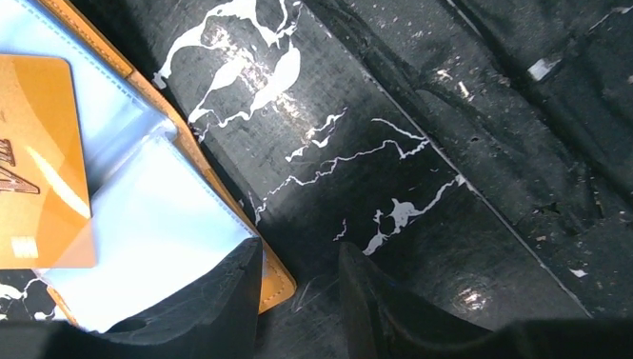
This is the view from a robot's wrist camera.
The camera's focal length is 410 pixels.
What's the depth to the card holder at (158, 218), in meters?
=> 0.153 m
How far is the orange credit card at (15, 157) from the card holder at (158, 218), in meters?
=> 0.053 m
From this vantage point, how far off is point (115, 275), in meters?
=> 0.163 m
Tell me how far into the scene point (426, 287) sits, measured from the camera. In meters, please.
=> 0.150 m
